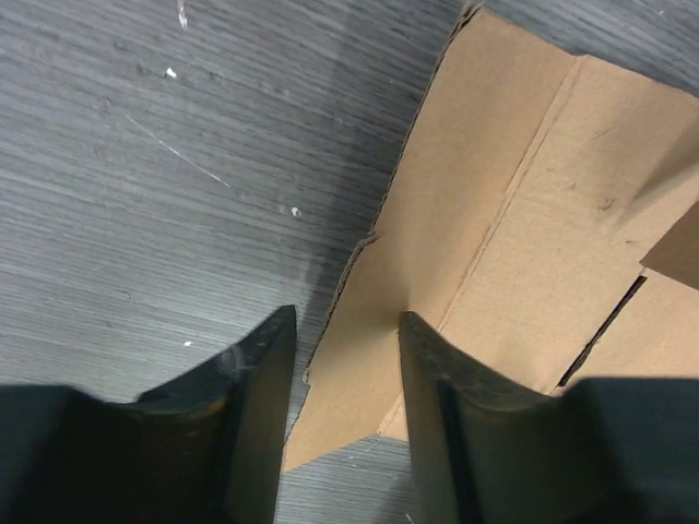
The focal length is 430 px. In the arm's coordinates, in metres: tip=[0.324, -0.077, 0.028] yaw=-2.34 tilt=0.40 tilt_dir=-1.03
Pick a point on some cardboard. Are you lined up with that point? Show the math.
Cardboard: at (547, 168)
Spot straight below the gripper: (342, 304)
Error right in the image ≈ 0.071 m
Error up in the image ≈ 0.046 m
Image right, in the arm's axes = (cos(yaw), sin(yaw)) = (cos(-2.34), sin(-2.34)) = (-0.696, -0.718)
Image up, in the arm's axes = (-sin(yaw), cos(yaw)) = (0.718, -0.696)
Move = error right × image right + error up × image up = 0.071 × (-0.696, -0.718) + 0.046 × (0.718, -0.696) = (-0.016, -0.083) m
New position = tip + move = (0.324, -0.077) + (-0.016, -0.083) = (0.308, -0.160) m
Distance to move = √((-0.016)² + (-0.083)²) = 0.085 m
Lined up (within 0.02 m)? 0.085 ≥ 0.02, so no
